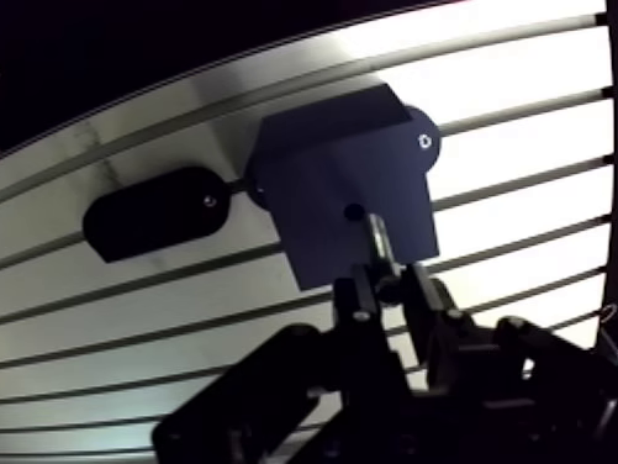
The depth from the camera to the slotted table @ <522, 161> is 283 mm.
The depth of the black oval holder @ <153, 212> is 283 mm.
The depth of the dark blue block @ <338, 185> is 213 mm.
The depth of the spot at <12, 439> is 445 mm.
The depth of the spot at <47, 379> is 384 mm.
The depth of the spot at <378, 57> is 253 mm.
